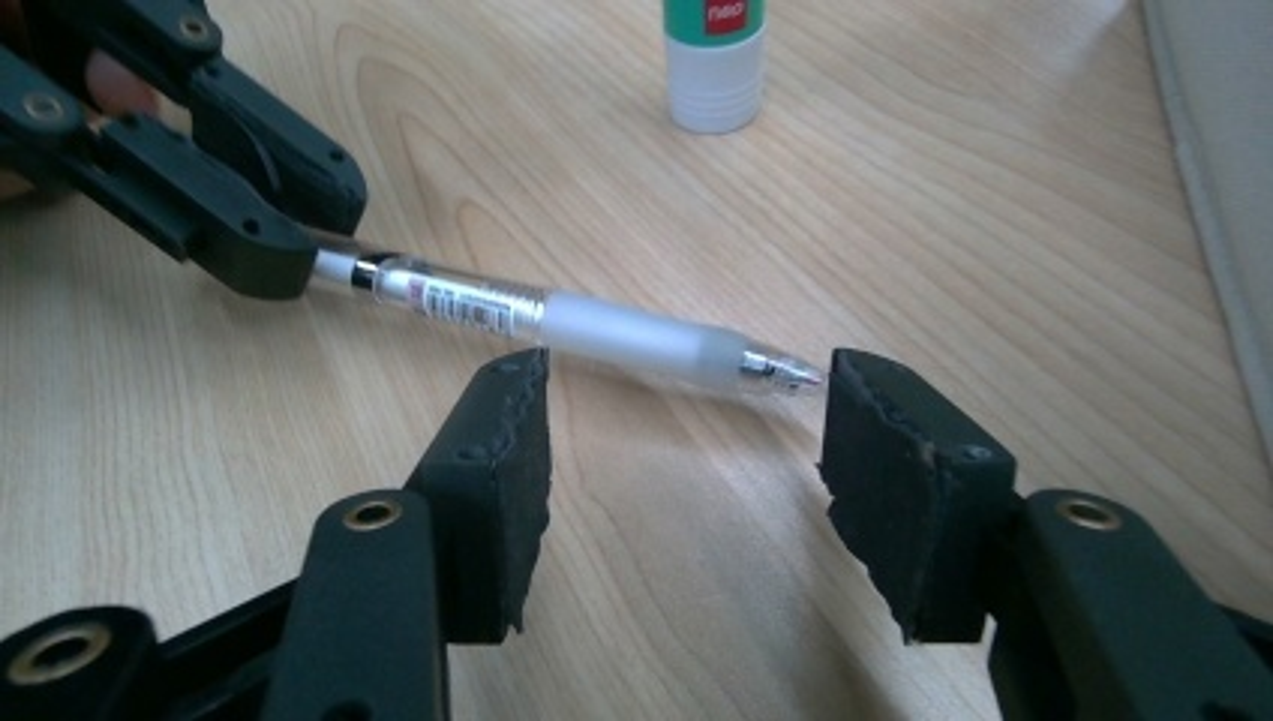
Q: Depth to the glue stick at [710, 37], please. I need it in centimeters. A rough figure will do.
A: Close to 15cm.
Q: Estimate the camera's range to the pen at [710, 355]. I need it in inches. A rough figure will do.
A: About 5in.
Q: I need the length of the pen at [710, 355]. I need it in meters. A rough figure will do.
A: Around 0.10m long.
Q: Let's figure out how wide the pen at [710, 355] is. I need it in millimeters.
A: That'd be about 12mm.
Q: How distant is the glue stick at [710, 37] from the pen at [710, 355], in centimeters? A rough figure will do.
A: I'd say 8cm.
